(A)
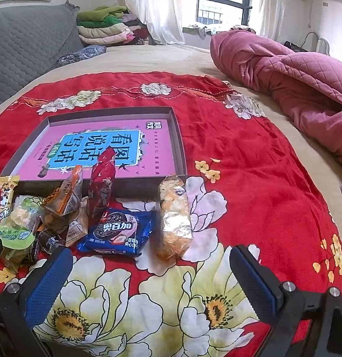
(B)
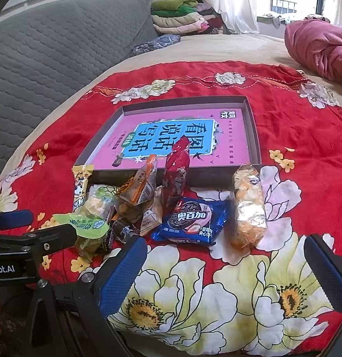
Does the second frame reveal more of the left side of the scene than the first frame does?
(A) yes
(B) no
A
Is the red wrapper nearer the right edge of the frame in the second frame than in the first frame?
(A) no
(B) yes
B
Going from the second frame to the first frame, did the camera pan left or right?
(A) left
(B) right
B
